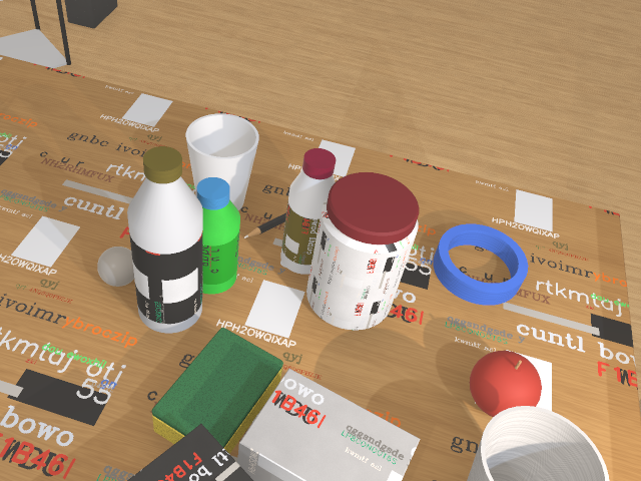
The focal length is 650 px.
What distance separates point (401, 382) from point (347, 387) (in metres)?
0.05

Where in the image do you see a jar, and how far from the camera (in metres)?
[362,250], 0.561 metres

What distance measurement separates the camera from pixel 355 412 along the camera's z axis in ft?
1.68

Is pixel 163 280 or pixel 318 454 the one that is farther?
pixel 163 280

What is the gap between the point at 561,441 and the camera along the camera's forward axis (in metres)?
0.51

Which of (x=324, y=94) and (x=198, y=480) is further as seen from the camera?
(x=324, y=94)

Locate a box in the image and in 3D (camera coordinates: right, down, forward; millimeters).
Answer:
(322, 438), at (1, 149, 492)

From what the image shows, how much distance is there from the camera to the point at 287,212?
2.129 ft

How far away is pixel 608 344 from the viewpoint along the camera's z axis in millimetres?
682

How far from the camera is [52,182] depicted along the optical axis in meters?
0.73

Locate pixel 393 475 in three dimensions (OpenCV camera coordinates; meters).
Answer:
(0.053, 0.172, 0.481)

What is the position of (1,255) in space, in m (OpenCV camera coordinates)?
(-0.327, 0.015, 0.653)

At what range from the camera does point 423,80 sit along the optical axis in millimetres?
2413

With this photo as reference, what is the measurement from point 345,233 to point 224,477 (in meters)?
0.22

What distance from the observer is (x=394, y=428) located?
50.7cm

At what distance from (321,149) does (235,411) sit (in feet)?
0.82

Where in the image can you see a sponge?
[219, 391]

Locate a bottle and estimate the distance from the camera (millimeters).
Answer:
(166, 245), 528 millimeters

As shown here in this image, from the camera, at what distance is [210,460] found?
46.4 centimetres

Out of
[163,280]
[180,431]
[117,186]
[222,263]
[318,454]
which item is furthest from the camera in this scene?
[117,186]

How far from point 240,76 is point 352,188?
180.5cm
